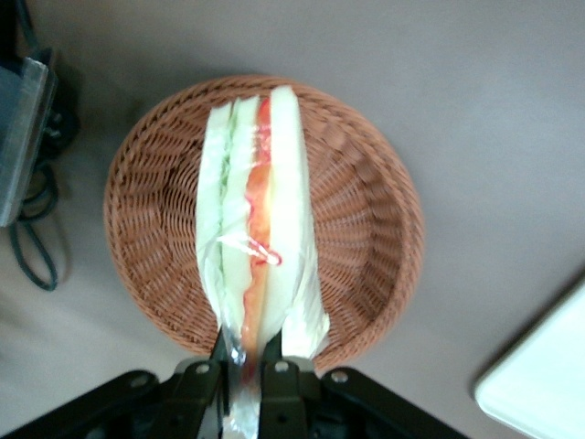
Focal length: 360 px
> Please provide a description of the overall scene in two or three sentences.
A black gripper holds a sandwich in clear plastic wrapping above a round, brown woven basket on a plain greyish surface. A dark cable and a partly visible device-like object lie at the left edge, and a white object with rounded corners is partly visible at the lower right.
> Can you measure pixel <258, 106> to the sandwich located at <257, 230>?
Around 0.067 m.
> I need to know: is pixel <523, 35> nearer the camera than the tray located at <538, 389> is? True or false?
True.
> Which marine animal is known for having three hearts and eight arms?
The octopus
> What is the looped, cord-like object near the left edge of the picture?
It is a dark cable.
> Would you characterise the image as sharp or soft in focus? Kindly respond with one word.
Soft
